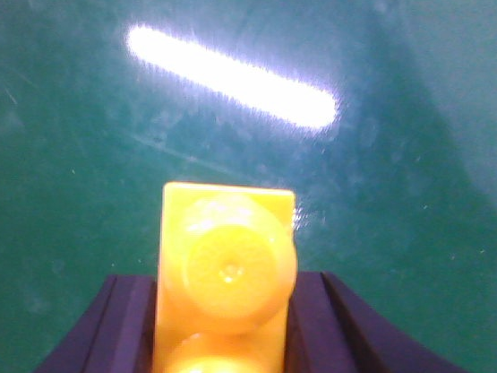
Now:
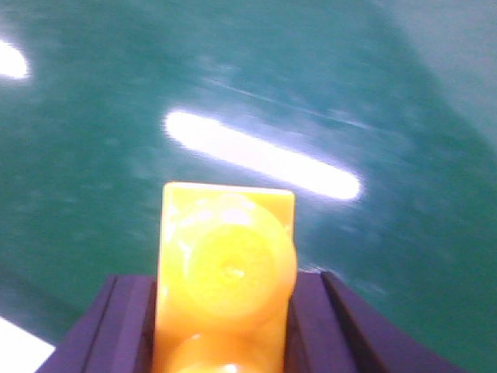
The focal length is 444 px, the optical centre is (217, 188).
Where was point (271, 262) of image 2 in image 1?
moved
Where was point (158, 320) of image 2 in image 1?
moved
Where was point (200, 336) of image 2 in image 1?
moved
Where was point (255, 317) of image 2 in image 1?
moved
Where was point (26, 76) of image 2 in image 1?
out of view
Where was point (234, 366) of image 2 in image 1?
moved
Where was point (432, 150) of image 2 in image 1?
[425, 247]
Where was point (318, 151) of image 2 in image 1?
hidden
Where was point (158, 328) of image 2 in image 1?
moved
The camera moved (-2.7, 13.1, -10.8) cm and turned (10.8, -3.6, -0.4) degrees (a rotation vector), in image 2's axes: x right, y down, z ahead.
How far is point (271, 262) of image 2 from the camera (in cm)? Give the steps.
In image 1: it moved, so can't triangulate
Depth by eye: about 10.2 cm
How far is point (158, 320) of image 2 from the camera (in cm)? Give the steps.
In image 1: it moved, so can't triangulate
Depth by eye: about 10.6 cm
